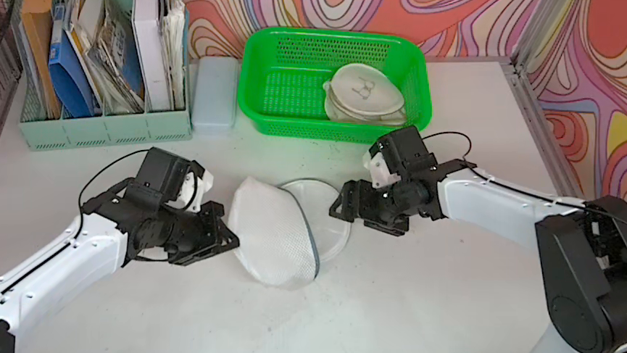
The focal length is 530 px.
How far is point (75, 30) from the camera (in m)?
0.94
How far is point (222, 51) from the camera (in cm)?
124.2
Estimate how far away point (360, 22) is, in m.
1.19
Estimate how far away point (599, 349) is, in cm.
47.3
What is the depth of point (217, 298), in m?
0.89
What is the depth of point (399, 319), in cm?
86.8
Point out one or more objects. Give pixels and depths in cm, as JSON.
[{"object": "blue folder", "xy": [75, 93], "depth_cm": 97.3}, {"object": "mint green file organizer", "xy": [122, 45], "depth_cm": 104.5}, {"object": "green plastic basket", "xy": [283, 72], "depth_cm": 120.1}, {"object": "white book", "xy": [156, 12], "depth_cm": 94.0}]
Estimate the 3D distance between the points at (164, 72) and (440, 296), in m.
0.63
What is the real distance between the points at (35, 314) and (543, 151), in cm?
102.0
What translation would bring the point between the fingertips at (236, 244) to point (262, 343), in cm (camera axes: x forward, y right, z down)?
0.7, 4.1, 15.7
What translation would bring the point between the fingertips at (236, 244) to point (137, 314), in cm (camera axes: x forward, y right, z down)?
3.1, -16.1, 12.2
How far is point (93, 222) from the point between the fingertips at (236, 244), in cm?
30.0
